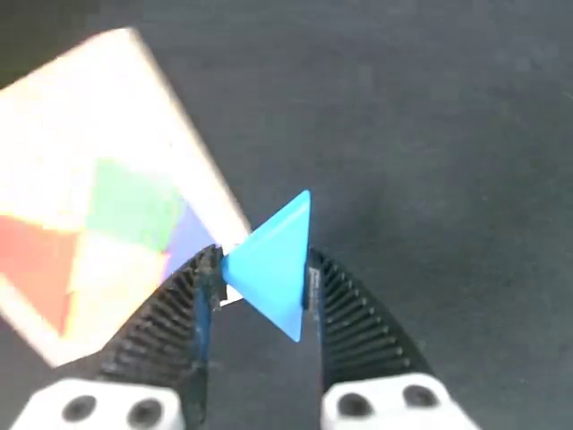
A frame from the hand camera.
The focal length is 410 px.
Point to a wooden tray. Answer NOT_FOUND if you can't see it.

(148,81)

Tell me the distance between the camera and point (32,153). Use a full sentence.

Measured from the camera, point (32,153) is 0.166 metres away.

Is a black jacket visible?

No.

